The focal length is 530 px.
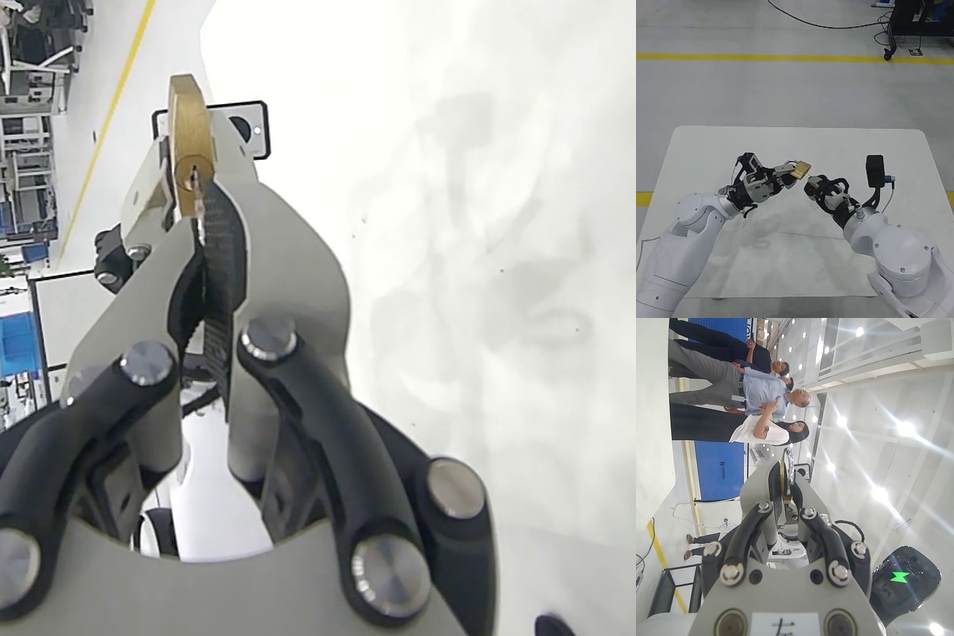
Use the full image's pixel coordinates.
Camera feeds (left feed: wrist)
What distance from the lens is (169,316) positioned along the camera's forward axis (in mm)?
100

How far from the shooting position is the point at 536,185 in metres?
0.355

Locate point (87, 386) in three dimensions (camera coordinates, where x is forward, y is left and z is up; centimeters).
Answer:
(8.3, 3.6, -1.2)

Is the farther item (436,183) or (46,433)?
(436,183)

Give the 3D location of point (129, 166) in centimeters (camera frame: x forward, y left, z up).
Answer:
(336.0, 123.1, 103.5)

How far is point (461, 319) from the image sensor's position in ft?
1.438

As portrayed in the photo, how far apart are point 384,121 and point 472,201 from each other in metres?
0.104

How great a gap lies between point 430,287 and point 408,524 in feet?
1.288

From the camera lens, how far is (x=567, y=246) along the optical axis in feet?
1.154

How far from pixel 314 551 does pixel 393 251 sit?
0.421 metres

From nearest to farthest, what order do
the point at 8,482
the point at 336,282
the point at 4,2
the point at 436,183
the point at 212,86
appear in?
1. the point at 8,482
2. the point at 336,282
3. the point at 436,183
4. the point at 212,86
5. the point at 4,2

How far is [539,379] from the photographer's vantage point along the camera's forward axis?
39.8 centimetres

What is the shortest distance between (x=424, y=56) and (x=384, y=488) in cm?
38.8

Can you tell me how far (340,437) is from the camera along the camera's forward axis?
80mm

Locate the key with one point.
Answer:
(195, 203)

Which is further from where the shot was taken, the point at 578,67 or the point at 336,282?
the point at 578,67

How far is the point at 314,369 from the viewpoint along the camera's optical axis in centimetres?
8.9

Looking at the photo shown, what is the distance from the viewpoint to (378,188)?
18.52 inches
